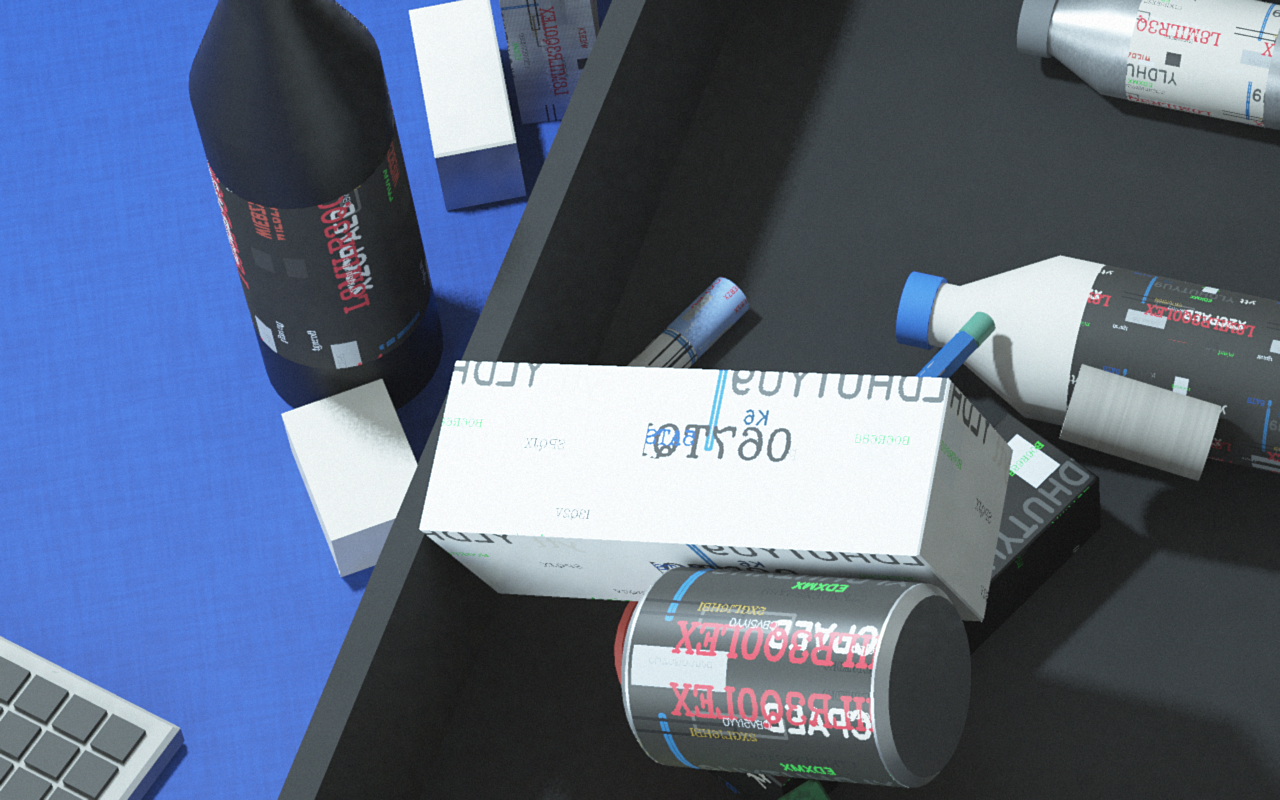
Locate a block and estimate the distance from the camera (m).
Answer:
(352, 469), 1.964 m

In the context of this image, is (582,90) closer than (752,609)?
No

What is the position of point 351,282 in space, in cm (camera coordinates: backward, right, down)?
(-193.2, -11.5, -4.7)

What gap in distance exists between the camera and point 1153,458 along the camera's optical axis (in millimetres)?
1890

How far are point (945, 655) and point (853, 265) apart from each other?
31.4cm

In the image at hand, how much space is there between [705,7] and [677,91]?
4.1 cm

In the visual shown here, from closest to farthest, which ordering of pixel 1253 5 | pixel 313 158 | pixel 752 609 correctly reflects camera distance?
pixel 752 609 → pixel 313 158 → pixel 1253 5

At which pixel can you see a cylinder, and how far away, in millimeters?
(1140, 422), 1885 millimeters

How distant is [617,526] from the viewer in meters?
1.790

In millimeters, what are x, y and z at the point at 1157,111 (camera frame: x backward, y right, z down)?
(-2058, 220, -123)

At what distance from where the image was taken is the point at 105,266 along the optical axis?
2.069 meters

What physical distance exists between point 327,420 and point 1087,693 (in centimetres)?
33.2

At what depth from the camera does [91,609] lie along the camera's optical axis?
6.465ft

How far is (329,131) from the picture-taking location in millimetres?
1857

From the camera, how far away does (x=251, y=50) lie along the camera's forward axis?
183.5 cm

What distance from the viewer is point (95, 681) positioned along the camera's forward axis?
1951mm

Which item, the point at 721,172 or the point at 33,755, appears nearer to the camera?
the point at 33,755

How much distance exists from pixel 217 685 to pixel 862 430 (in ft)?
1.069

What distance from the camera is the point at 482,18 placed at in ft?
6.806
